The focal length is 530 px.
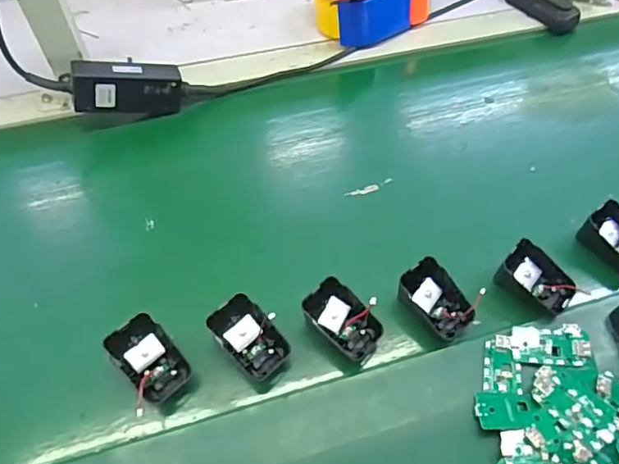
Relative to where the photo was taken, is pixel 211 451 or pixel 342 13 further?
pixel 342 13

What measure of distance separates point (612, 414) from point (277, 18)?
638 millimetres

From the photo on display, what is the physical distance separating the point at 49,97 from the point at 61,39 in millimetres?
101

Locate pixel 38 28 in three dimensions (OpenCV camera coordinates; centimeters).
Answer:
(-28.3, -21.4, 56.5)

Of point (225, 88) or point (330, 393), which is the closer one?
point (330, 393)

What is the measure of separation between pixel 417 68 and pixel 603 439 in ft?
1.884

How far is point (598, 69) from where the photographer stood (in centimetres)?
71.4

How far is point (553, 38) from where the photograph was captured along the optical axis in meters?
0.741

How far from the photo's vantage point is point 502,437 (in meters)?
0.408

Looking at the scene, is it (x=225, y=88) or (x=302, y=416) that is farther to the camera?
(x=225, y=88)

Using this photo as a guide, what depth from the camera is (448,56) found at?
774 mm

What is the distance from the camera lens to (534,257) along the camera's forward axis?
0.484m

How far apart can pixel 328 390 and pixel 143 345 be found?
15.8 centimetres

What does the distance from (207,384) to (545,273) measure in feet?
1.061

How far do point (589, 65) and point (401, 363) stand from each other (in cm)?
55.0

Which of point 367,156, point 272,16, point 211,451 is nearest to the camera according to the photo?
point 211,451

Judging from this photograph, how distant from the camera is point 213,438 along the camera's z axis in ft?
1.350

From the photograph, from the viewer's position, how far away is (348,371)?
0.472 metres

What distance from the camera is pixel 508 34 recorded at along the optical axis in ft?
2.448

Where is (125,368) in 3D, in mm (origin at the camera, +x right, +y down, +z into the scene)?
(-148, 109, 433)

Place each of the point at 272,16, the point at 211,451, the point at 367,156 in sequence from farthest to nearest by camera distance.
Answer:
the point at 272,16 > the point at 367,156 > the point at 211,451

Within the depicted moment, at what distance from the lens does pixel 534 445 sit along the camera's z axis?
1.296ft

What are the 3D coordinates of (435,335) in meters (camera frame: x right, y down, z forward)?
(0.111, 0.091, 0.460)
